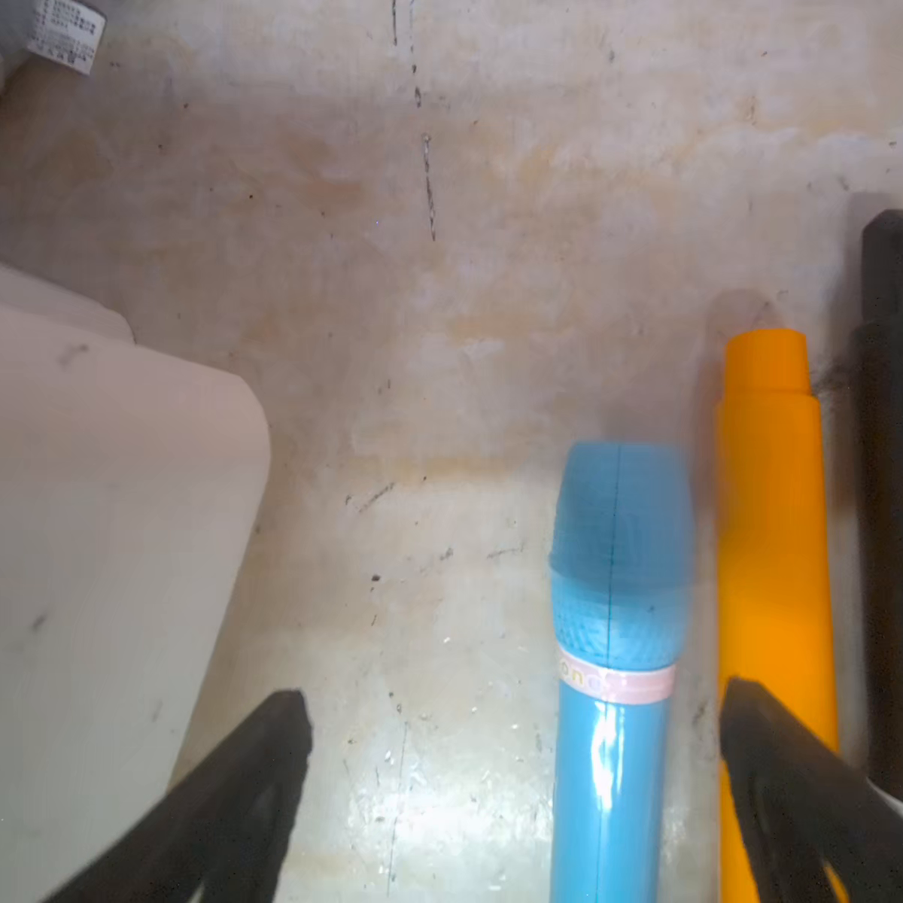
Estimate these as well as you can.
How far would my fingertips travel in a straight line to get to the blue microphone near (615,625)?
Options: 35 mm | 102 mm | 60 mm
60 mm
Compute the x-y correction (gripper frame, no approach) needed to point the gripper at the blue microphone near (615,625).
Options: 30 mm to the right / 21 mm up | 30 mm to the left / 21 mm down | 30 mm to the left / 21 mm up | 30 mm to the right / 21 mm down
30 mm to the right / 21 mm down
